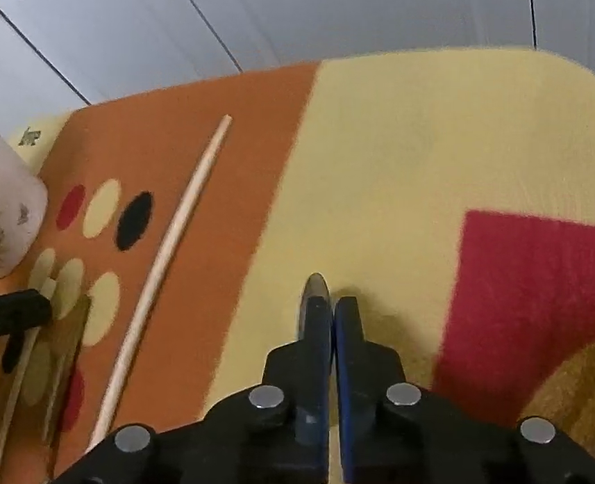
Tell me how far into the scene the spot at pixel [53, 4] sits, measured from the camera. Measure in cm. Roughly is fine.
That's 59 cm.
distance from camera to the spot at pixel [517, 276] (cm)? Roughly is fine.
Somewhere near 13 cm.
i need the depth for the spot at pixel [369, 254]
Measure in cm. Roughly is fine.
Close to 16 cm.
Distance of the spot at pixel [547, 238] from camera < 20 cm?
yes
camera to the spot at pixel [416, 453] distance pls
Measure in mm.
Around 72 mm.
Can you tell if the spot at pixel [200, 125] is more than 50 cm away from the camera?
no
